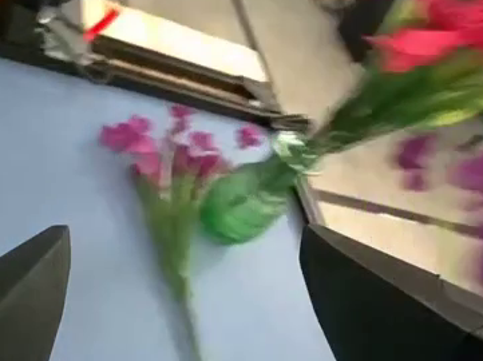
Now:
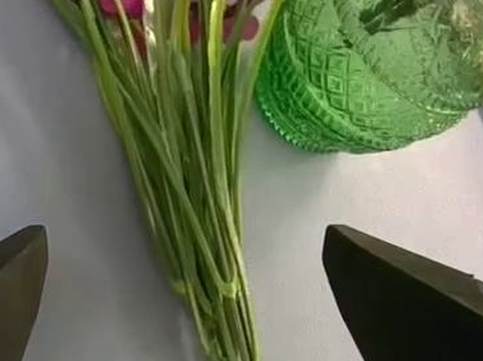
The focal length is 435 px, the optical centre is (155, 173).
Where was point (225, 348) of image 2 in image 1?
[182, 295]
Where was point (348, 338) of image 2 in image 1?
[228, 311]
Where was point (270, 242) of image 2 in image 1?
[202, 272]
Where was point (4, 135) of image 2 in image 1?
[117, 222]
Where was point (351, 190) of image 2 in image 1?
[236, 262]
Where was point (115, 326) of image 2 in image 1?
[148, 285]
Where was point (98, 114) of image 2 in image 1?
[145, 220]
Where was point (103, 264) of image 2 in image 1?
[145, 266]
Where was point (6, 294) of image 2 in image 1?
on the gripper
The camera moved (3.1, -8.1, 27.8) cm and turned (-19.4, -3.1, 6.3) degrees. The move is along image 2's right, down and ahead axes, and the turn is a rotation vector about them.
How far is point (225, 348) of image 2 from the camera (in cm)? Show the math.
Same point in image 1: (182, 295)
Lens distortion: small
Corrected for the turn = (182, 295) rotated by (19.4, 3.1, -6.3) degrees = (209, 140)
Shift in y = 140 - 348 = -208 px
Pixels from centre = 140 - 173 = -33 px
Depth = (focal length * move down - pixels from centre * move ahead) / shift = (435 * (-8.1) - (-33) * 27.8) / (-208) = (-3523.5 - (-917.4)) / (-208) = -2606.1 / (-208) = 12.5 cm
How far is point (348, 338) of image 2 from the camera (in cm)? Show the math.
Same point in image 1: (228, 311)
Lens distortion: small
Corrected for the turn = (228, 311) rotated by (19.4, 3.1, -6.3) degrees = (255, 151)
Shift in y = 151 - 338 = -187 px
Pixels from centre = 151 - 173 = -22 px
Depth = (focal length * move down - pixels from centre * move ahead) / shift = (435 * (-8.1) - (-22) * 27.8) / (-187) = (-3523.5 - (-611.6)) / (-187) = -2911.9 / (-187) = 15.6 cm
